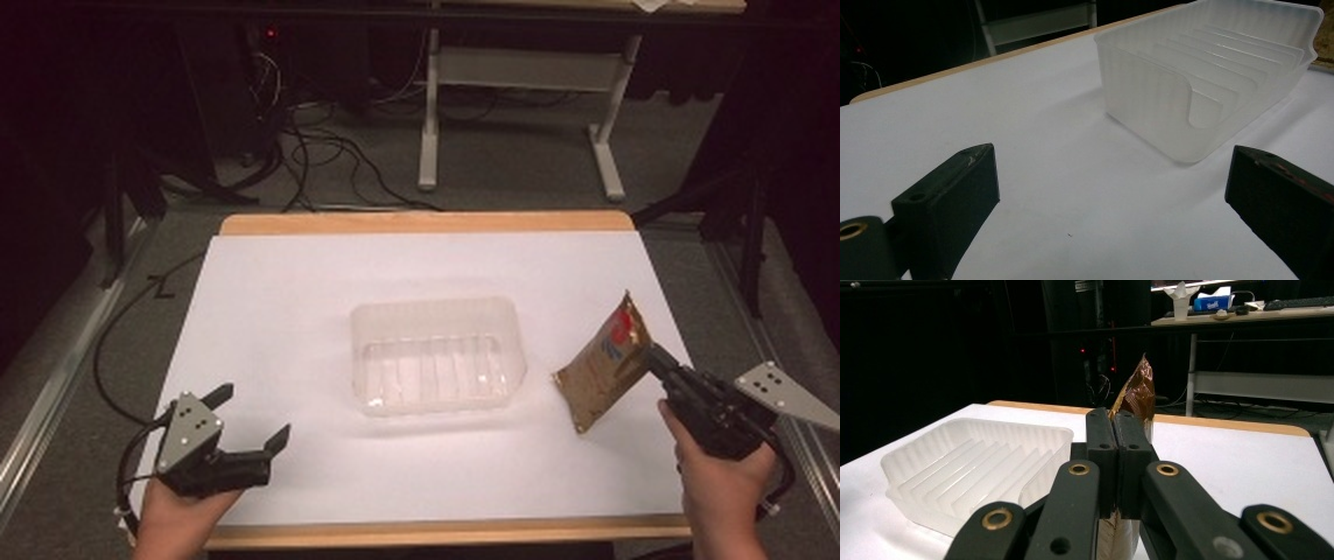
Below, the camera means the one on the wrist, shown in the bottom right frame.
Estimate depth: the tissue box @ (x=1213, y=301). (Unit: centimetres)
122.5 cm.
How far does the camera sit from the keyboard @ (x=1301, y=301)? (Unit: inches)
43.4 in.
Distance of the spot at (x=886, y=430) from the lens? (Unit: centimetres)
114.4 cm.
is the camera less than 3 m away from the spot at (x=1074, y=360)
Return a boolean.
True
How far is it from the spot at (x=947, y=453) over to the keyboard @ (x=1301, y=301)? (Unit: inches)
57.9 in.
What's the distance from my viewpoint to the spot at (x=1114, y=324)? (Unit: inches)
78.9 in.
